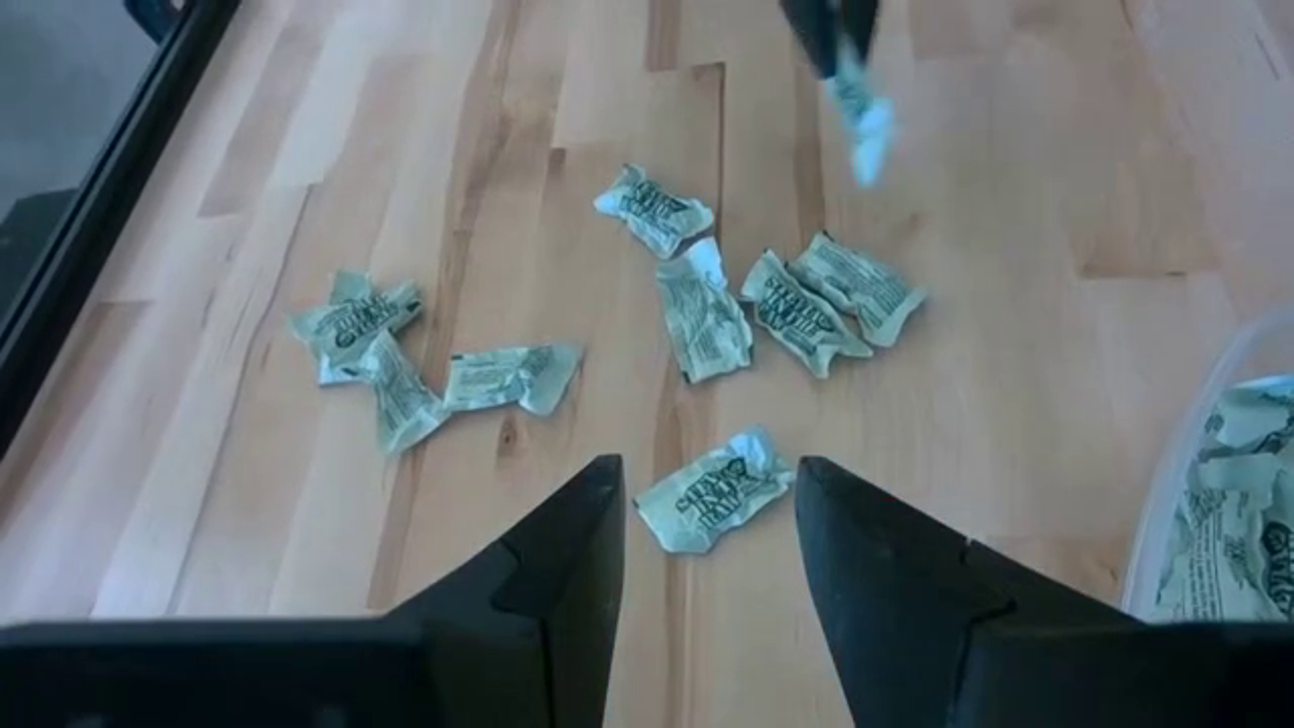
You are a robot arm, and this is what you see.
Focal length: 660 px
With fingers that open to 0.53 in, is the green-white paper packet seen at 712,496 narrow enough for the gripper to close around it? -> No
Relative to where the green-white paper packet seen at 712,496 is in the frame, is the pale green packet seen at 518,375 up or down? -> up
